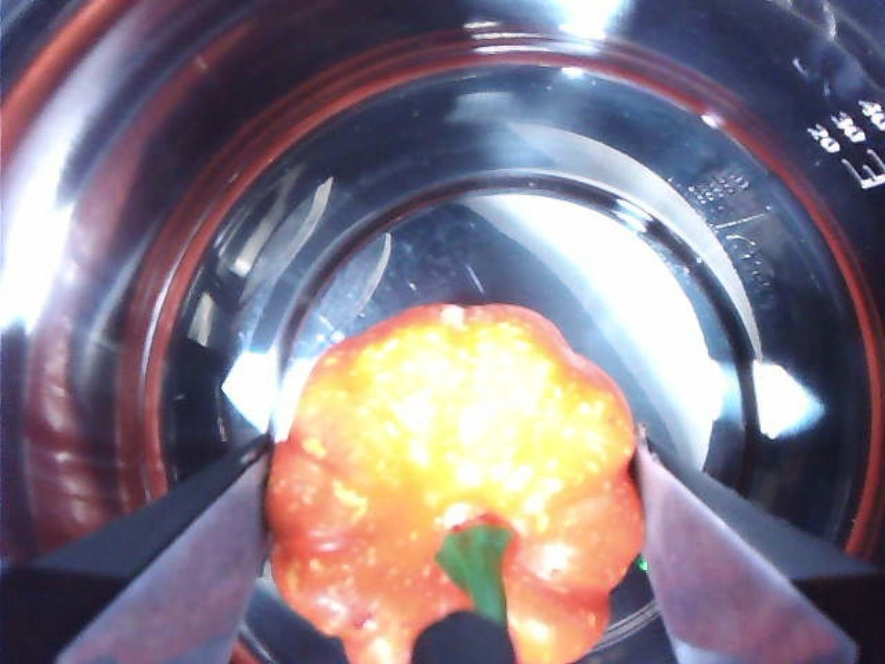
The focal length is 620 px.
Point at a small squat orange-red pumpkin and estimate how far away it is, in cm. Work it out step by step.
Position in the image: (457, 458)
Endpoints: (270, 484), (635, 484)
Apparent span = 635 - 270 = 365 px
Physical span: about 6.7 cm
Depth = focal length * physical span / apparent span = 620 * 6.7 / 365 = 11.4 cm
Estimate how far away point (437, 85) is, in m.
0.150
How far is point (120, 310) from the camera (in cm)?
12.8
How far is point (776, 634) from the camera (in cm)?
8.0
